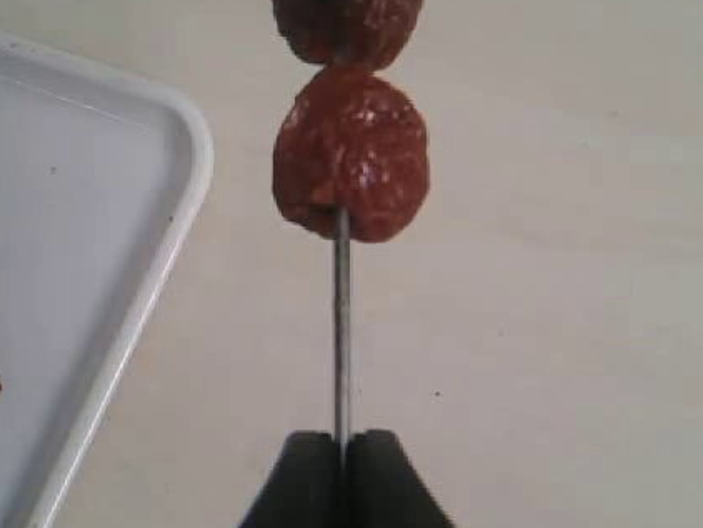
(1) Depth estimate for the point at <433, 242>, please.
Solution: It's 9.9 inches away.
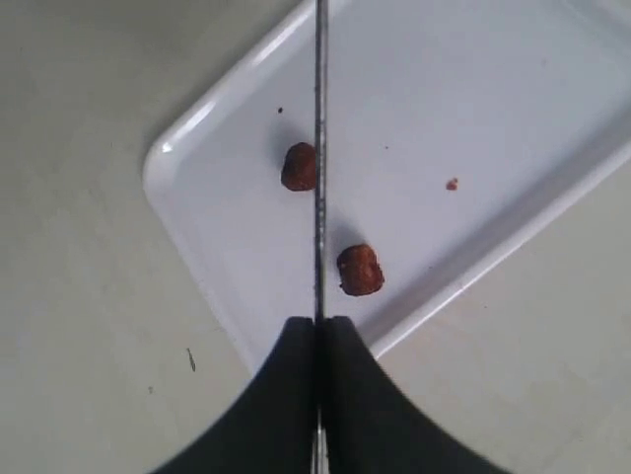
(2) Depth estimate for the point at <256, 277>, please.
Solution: It's 11.0 inches away.
